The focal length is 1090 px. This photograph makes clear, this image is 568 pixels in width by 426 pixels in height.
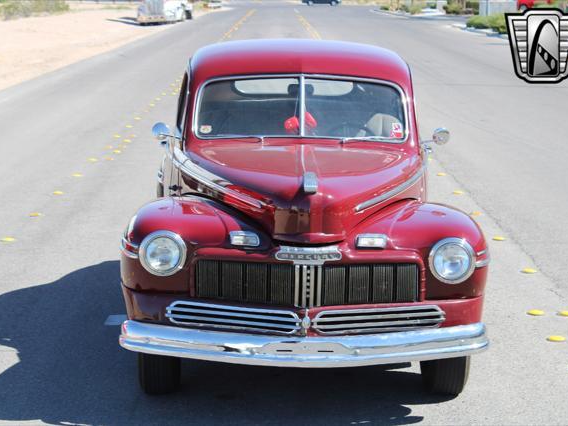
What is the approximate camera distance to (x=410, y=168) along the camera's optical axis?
6.56m

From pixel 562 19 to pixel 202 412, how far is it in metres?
37.1

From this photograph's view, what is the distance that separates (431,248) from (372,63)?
2.21 meters

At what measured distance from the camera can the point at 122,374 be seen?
6.35 meters

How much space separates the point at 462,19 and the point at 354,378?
58816 mm

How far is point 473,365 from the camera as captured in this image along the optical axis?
657 cm

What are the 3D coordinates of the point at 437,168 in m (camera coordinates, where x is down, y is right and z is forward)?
(-0.57, 1.95, 13.92)

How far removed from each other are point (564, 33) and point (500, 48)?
322cm

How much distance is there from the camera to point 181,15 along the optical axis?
59720 mm

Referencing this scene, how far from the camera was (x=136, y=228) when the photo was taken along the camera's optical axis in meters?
5.74

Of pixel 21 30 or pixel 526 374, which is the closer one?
pixel 526 374

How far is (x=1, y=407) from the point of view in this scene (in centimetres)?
582

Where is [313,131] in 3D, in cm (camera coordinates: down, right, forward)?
(-52, 19, 701)

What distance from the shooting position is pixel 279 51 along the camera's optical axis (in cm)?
752

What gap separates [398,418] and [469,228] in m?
1.07

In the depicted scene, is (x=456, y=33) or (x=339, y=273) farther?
(x=456, y=33)

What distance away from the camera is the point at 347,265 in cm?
555

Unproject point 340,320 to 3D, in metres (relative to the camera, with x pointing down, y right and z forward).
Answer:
(0.54, 0.28, 5.52)

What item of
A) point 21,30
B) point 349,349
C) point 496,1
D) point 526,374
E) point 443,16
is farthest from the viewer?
point 443,16

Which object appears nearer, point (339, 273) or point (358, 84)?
point (339, 273)

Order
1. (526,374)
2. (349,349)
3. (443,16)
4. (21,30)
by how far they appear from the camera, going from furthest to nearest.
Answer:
(443,16) → (21,30) → (526,374) → (349,349)

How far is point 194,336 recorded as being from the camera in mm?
5427

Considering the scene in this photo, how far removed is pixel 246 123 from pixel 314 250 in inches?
69.4
